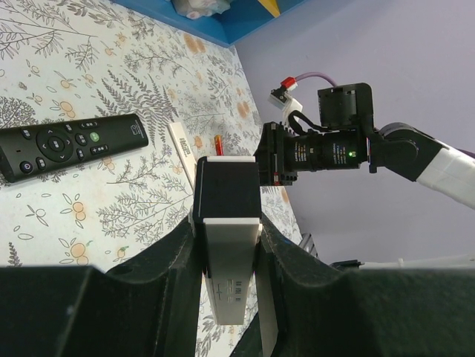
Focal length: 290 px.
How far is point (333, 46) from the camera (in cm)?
69.3
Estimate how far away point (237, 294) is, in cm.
15.0
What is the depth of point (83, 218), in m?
0.250
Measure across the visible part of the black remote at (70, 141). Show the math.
Physical size ~ 3.7 cm
Opposite edges: (65, 122), (76, 163)
Size in pixels = sqrt((76 - 65)**2 + (163 - 122)**2) = 42 px
